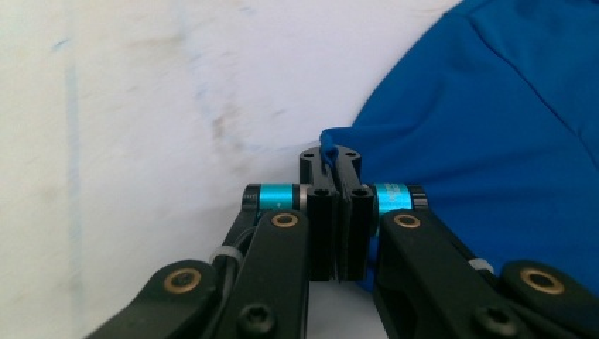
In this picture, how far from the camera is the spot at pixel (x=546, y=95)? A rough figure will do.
14 centimeters
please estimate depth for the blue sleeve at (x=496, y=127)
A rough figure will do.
12 centimeters
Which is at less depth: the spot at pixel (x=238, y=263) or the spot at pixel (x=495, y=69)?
The spot at pixel (x=238, y=263)
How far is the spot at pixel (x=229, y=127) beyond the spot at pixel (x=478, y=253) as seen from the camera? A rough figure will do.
3 centimeters
